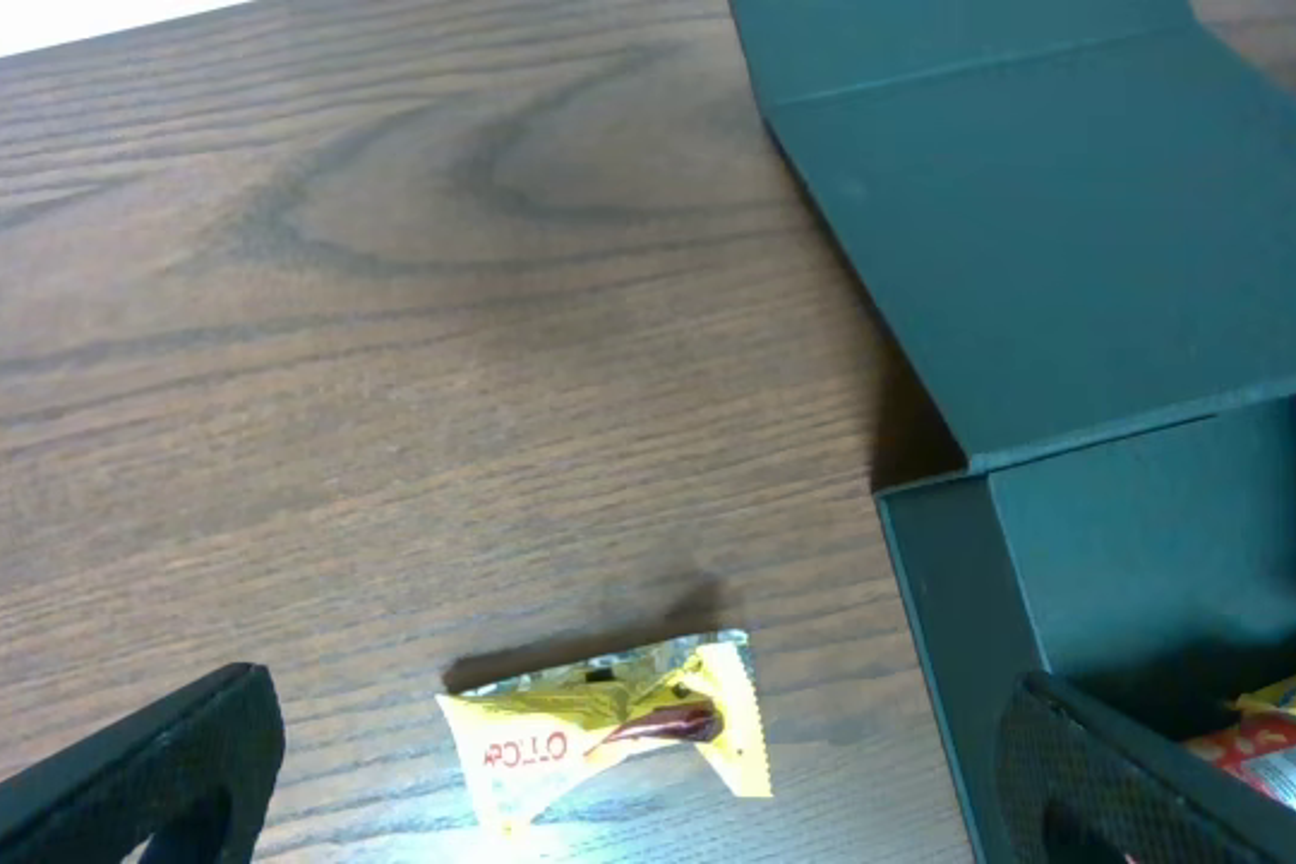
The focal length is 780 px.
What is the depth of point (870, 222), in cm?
28.1
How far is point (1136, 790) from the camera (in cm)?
7.0
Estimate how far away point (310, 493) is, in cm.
29.4
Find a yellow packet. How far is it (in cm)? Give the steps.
Pixel: (560, 721)
Endpoints: (461, 758), (758, 711)
Size in pixels = √((758 - 461)² + (758 - 711)²) = 301 px
Real size ≈ 10.2 cm
Distance = focal length × real size / size in pixels = 780 × 10.2 / 301 = 26.4 cm
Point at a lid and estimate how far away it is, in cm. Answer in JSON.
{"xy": [1114, 224], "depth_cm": 27.1}
